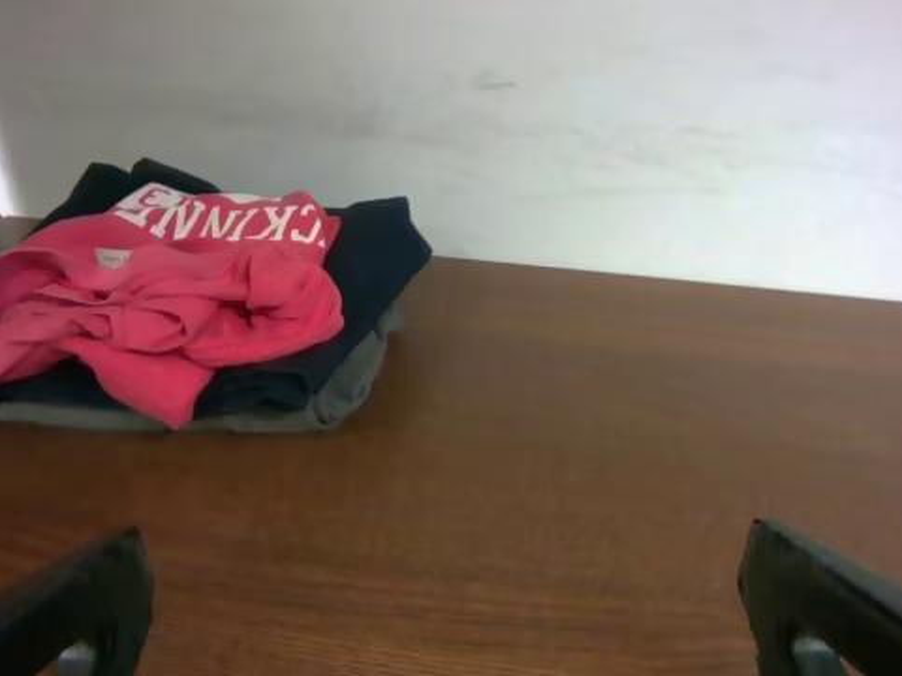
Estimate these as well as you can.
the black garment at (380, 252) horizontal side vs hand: Left
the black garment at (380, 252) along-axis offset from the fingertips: 35.0 centimetres
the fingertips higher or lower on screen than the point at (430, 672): Higher
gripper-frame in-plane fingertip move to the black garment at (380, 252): Left 5.0 centimetres, then down 6.5 centimetres
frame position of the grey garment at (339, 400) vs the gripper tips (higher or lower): Higher
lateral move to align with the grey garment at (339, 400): Left 6.6 centimetres
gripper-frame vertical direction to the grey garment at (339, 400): Down
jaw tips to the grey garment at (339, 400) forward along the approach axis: 24.0 centimetres
